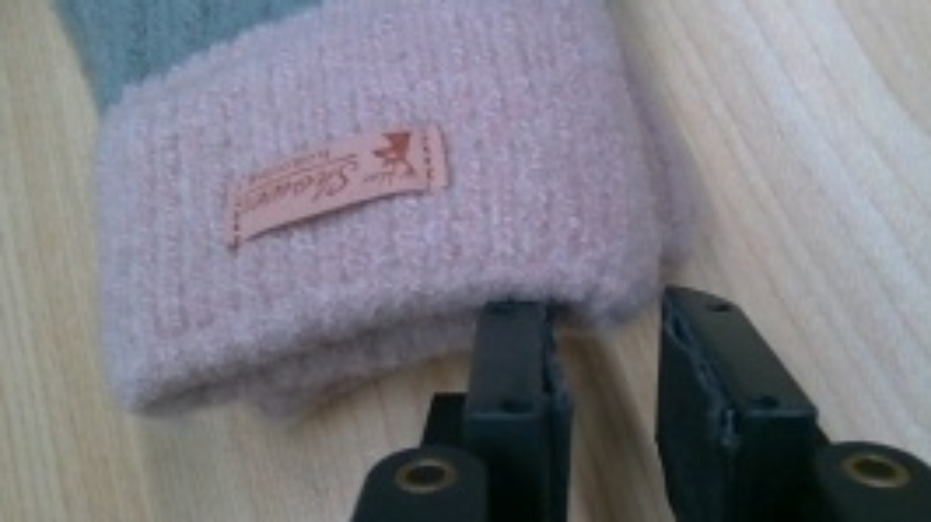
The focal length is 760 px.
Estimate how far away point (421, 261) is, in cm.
11.0
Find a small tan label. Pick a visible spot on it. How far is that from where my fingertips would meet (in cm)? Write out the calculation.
Where the fingertips would meet: pixel (597, 341), depth ≈ 11.2 cm
Small tan label: pixel (365, 166), depth ≈ 11.4 cm
Forward = object depth - fingertip depth = 11.4 - 11.2 = 0.2 cm
Right of the fingertips ≈ -3.5 cm
Down from the fingertips ≈ -2.6 cm
Distance = √(forward² + right² + down²) = √(0.2² + (-3.5)² + (-2.6)²) = 4.4 cm
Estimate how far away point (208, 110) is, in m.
0.124
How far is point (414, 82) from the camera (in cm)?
12.0
